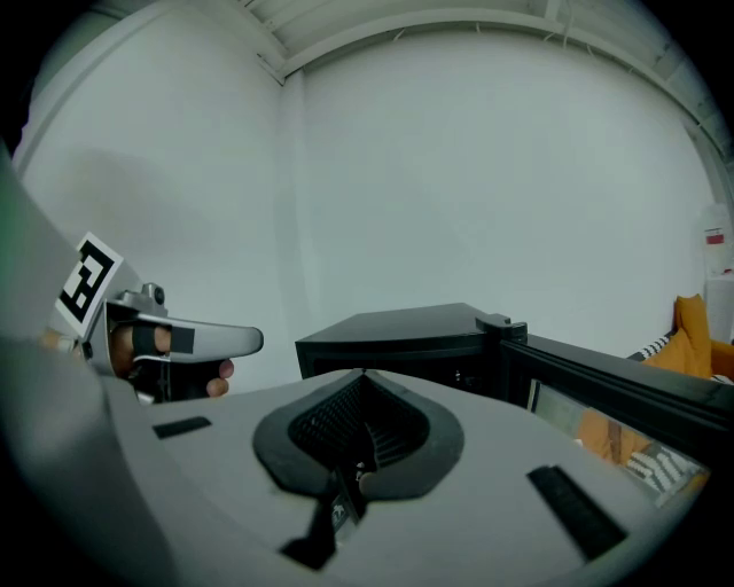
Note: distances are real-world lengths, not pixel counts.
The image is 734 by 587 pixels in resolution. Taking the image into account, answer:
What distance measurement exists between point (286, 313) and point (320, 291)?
180 mm

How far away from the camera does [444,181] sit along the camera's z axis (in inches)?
20.52

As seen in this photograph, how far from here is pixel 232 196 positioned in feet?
1.724

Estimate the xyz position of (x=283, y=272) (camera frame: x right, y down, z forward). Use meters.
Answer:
(-0.350, -0.065, 0.689)

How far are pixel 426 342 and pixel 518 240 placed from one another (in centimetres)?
52.1

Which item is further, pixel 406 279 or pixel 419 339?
pixel 406 279

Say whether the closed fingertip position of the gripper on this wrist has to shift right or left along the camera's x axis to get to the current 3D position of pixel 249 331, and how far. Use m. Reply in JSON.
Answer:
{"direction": "left", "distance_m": 0.094}

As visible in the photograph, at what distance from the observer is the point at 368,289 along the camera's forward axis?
63.1cm

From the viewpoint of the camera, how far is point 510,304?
47.2 centimetres

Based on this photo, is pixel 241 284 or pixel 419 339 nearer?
pixel 419 339

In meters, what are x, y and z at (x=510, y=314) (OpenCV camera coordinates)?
(0.477, 0.089, 0.473)

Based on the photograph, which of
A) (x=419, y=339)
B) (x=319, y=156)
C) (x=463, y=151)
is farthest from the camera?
(x=319, y=156)

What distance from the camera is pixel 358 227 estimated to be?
0.631 metres

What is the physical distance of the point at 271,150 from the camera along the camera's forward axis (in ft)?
2.285

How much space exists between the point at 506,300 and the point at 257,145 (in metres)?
1.239

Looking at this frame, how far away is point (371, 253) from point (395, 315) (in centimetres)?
25.3

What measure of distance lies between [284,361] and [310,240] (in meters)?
0.539

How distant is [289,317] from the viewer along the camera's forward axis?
2.247 feet

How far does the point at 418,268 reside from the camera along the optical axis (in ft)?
1.874

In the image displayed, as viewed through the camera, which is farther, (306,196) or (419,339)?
(306,196)

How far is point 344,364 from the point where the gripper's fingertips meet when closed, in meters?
0.198

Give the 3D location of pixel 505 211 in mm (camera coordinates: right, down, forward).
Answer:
(463, -255, 460)

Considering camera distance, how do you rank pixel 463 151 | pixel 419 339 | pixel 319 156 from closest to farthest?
pixel 419 339 < pixel 463 151 < pixel 319 156

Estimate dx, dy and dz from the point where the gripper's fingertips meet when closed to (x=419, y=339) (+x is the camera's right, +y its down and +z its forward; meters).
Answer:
(0.085, 0.025, 0.140)

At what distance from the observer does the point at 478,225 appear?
496 mm

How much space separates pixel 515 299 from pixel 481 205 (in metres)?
0.333

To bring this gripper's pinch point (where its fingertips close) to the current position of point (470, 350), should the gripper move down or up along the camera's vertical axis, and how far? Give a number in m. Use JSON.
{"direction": "down", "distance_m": 0.038}
